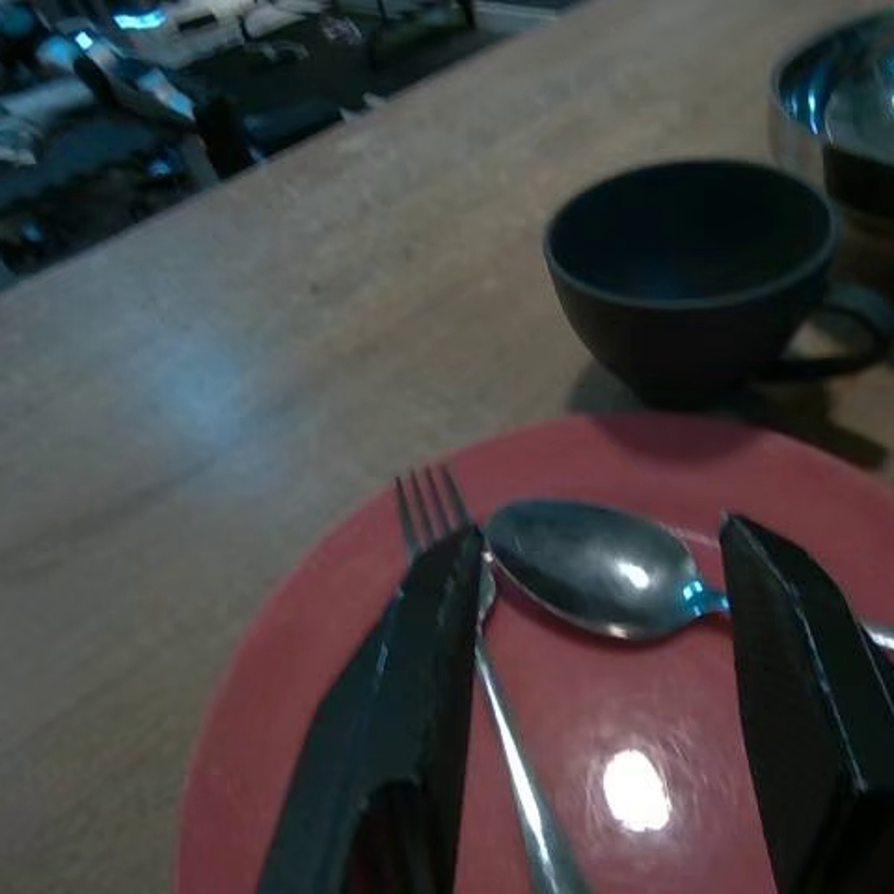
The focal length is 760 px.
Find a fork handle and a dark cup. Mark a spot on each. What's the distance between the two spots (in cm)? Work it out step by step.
Fork handle: pixel (552, 852), depth ~ 18.3 cm
Dark cup: pixel (688, 265), depth ~ 29.7 cm
Difference across the image ~ 17.9 cm
Depth difference = 29.7 - 18.3 = 11.4 cm
Distance = sqrt(difference across the image**2 + depth difference**2) = sqrt(17.9**2 + 11.4**2) = 21.2 cm
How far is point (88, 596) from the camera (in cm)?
27.0
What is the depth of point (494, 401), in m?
0.306
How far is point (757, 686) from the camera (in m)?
0.092
